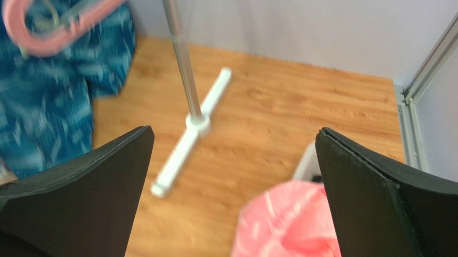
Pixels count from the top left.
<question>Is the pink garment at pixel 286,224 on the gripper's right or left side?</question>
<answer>right</answer>
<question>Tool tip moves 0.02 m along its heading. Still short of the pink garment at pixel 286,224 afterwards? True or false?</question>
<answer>true</answer>
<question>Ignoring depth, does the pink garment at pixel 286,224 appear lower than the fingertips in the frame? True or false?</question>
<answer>true</answer>
